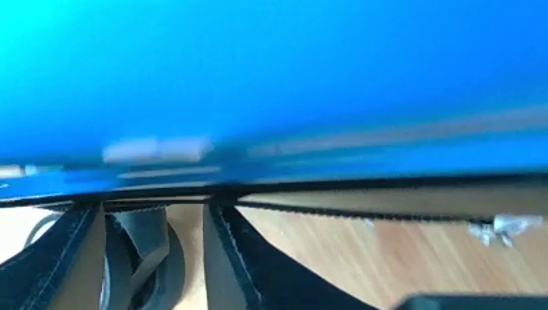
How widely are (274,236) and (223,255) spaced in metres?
0.146

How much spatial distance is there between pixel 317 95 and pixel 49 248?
0.197 feet

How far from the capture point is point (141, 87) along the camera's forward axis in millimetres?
68

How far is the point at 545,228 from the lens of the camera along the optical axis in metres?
0.229

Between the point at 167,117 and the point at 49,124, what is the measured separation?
1.6cm

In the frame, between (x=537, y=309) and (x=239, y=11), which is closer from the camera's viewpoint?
(x=537, y=309)

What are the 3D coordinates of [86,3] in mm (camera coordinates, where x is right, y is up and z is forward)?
(-20, 16, 60)

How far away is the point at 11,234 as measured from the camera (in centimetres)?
28.5

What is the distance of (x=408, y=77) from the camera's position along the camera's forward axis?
0.066 meters

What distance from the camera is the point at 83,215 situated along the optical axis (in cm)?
12.1

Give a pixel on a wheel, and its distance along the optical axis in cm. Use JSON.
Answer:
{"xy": [144, 281], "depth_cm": 24.0}

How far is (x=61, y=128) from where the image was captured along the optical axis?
0.073 m

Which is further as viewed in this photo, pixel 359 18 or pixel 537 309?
pixel 359 18

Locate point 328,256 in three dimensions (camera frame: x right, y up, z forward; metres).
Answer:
(0.021, -0.042, 0.246)

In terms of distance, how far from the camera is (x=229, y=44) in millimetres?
63

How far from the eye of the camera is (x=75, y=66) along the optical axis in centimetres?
6.5
